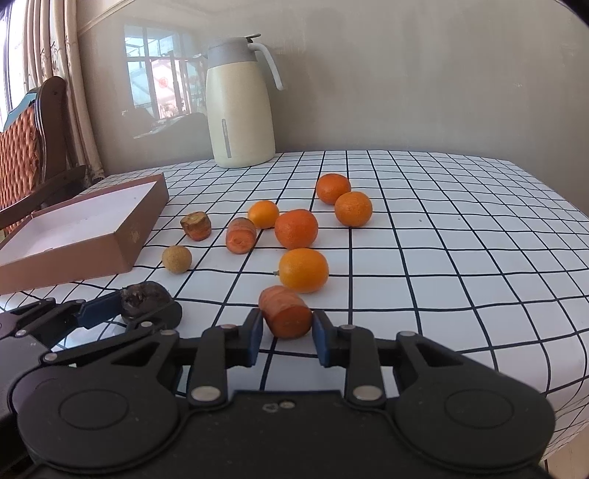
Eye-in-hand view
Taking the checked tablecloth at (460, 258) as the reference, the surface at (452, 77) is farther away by 23 centimetres.
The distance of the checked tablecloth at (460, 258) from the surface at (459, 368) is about 19 centimetres.
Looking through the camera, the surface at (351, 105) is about 54 centimetres away.
